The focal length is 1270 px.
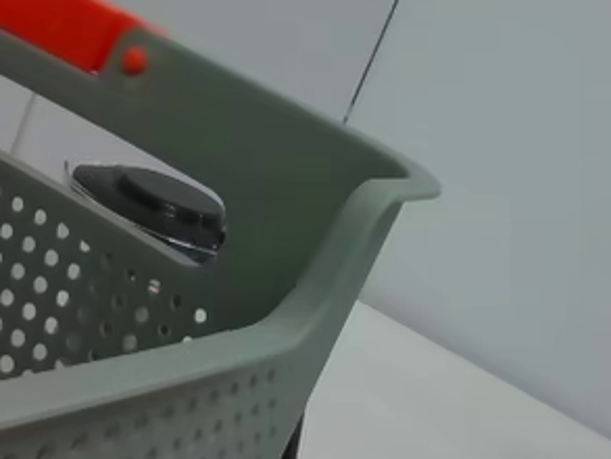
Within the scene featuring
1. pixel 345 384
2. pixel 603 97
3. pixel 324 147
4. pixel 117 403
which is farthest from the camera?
pixel 603 97

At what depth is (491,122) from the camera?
2.982 feet

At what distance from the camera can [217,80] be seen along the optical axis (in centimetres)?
40.3

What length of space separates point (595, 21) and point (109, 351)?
0.554m

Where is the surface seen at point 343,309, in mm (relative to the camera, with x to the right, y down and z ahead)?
(10, 21, 336)

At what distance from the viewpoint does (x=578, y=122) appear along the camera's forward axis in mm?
879

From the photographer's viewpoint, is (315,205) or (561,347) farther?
(561,347)

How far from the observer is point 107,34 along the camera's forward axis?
423mm

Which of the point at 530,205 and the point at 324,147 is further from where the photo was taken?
the point at 530,205

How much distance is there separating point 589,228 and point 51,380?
2.309ft

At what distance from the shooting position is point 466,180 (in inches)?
36.23

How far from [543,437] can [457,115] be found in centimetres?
24.4

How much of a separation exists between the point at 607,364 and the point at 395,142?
0.223 m

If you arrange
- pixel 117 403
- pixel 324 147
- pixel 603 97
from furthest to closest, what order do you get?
pixel 603 97, pixel 324 147, pixel 117 403

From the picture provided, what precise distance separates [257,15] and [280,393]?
0.690 m

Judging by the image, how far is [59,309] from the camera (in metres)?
0.426

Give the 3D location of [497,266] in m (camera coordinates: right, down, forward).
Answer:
(0.138, 0.026, 0.912)

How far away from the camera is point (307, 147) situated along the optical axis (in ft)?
1.265

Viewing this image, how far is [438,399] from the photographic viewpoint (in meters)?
0.805

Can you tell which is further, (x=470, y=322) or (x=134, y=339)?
(x=470, y=322)

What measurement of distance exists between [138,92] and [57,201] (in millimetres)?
48

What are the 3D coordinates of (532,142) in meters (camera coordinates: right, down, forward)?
(0.161, -0.061, 0.895)

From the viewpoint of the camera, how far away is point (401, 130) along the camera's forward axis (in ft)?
3.092
